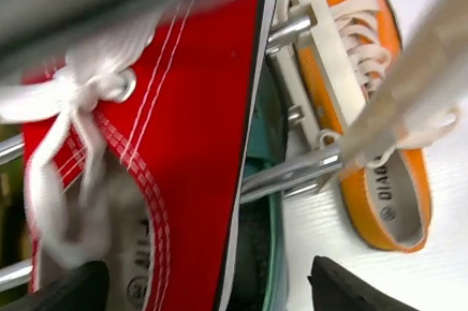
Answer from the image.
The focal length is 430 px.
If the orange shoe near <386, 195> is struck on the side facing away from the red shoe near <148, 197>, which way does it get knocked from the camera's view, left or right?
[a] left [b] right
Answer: a
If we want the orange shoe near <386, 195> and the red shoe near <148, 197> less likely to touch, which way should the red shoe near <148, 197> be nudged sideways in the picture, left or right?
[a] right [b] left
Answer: b
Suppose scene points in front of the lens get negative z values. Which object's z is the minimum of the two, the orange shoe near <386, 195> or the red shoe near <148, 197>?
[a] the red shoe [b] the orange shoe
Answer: b
